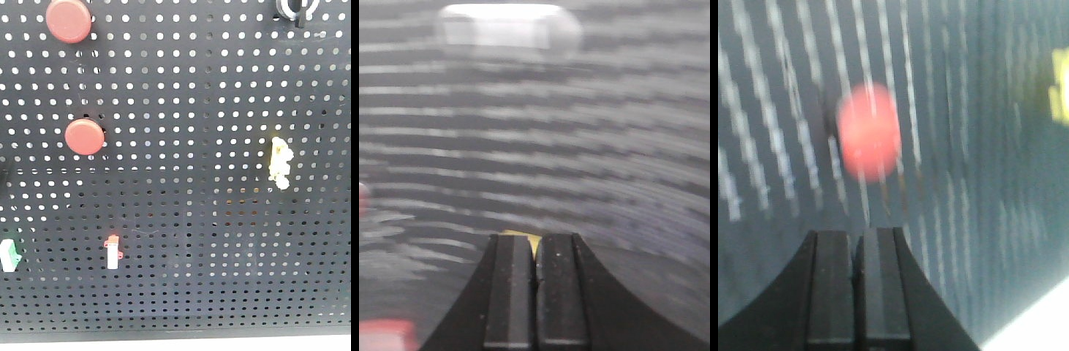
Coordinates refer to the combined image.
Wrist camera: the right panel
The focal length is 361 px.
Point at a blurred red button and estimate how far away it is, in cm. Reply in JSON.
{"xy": [869, 132], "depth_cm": 20.3}
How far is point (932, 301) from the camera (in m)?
0.078
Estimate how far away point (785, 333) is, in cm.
6.6
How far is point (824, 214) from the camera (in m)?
0.232
